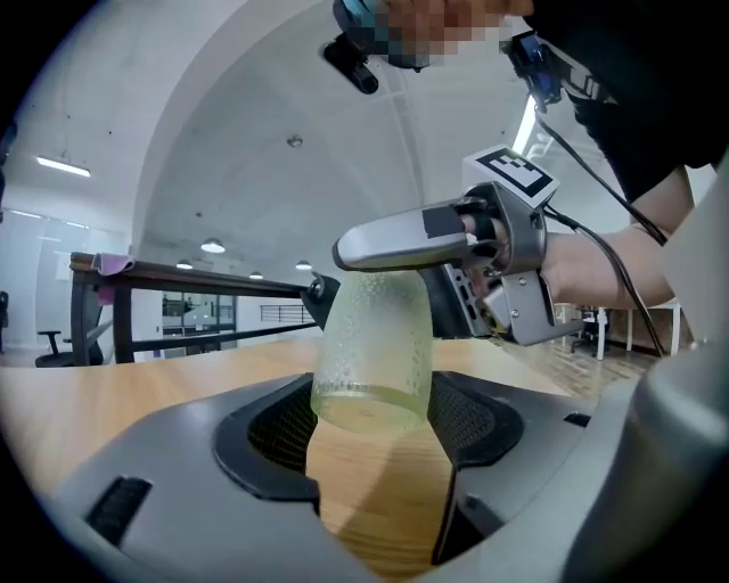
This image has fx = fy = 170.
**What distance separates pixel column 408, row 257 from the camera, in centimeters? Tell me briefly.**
9.6 cm.

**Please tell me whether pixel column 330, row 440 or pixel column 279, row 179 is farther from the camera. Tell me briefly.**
I'd go with pixel column 279, row 179.

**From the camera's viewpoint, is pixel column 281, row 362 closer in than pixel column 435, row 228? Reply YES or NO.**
NO.

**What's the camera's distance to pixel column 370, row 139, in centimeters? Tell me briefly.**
Depth: 223.7 cm.

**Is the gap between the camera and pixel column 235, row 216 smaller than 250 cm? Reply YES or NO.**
NO.

